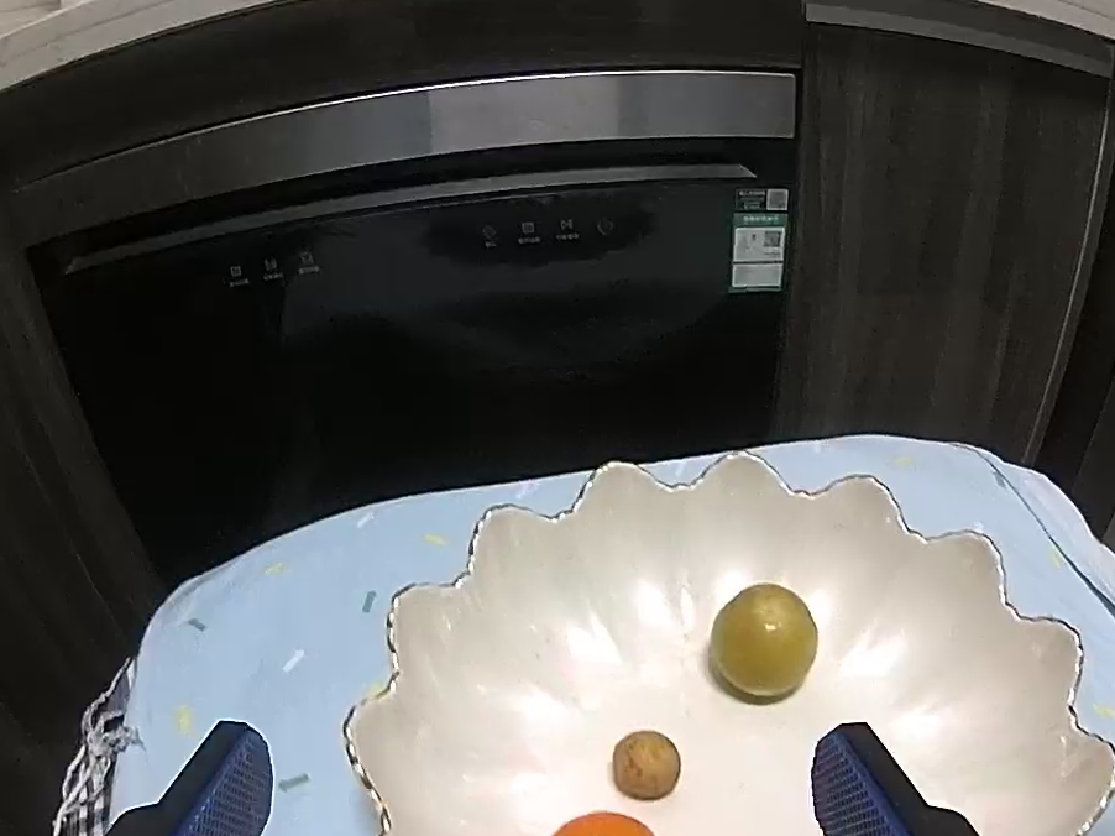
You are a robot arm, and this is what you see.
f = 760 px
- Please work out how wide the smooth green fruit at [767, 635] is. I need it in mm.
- 47 mm
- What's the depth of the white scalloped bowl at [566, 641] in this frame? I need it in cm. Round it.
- 34 cm
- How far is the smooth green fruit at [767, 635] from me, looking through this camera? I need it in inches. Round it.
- 12 in
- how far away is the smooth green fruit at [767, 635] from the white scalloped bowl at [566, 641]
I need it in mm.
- 89 mm
